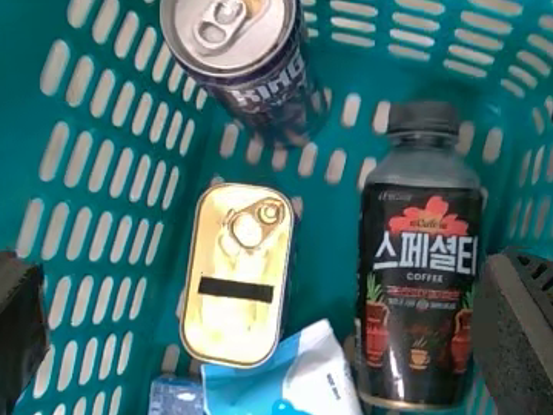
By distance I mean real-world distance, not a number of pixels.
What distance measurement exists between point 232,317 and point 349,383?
7.4 cm

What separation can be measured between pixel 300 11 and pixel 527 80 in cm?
15.0

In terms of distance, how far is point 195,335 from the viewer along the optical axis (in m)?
0.336

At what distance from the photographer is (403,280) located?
30.3 cm

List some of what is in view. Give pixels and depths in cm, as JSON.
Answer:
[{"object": "tin", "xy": [241, 275], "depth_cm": 33.6}, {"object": "dark bottle", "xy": [424, 272], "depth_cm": 30.1}]

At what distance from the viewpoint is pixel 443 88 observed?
1.199 ft

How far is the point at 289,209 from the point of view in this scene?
0.332 m

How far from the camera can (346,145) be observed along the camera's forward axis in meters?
0.379

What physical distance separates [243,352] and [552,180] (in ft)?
0.611

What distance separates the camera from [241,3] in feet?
0.771

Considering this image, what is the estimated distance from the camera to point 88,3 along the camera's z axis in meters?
0.251

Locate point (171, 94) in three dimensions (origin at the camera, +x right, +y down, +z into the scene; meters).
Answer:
(-0.058, -0.062, 0.333)

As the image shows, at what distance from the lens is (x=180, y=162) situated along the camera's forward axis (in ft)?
1.184

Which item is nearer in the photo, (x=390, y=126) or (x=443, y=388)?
(x=443, y=388)

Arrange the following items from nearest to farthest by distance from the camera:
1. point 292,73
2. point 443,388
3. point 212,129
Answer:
point 292,73
point 443,388
point 212,129

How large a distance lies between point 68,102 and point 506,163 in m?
0.251

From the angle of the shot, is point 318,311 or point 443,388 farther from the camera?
point 318,311

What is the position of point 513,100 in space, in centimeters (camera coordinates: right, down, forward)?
(13.9, -6.2, 34.4)
